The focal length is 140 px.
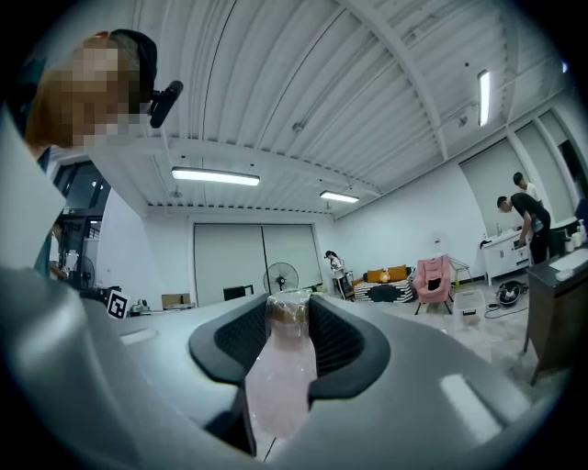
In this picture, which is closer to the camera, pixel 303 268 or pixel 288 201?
pixel 288 201

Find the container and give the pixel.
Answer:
[281,376]

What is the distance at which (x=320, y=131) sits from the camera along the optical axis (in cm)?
162.7

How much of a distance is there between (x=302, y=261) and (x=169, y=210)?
3877 millimetres

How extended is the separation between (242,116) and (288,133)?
623mm

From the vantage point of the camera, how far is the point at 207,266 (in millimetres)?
3009

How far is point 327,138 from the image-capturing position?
175.4 centimetres

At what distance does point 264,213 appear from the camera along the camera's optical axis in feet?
12.653

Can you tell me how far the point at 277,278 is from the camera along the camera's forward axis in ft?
9.913

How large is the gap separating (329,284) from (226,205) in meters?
3.795

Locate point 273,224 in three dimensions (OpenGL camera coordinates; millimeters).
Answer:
(-575, 204, -4165)

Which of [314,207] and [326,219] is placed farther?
[326,219]

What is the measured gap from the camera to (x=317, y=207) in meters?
4.340

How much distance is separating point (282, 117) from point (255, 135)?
0.412 metres

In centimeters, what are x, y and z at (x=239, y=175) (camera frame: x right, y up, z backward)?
(-73.0, 76.4, -177.8)

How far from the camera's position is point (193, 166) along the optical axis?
1779mm

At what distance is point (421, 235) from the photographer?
106.65 inches

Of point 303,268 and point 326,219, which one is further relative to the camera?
point 326,219
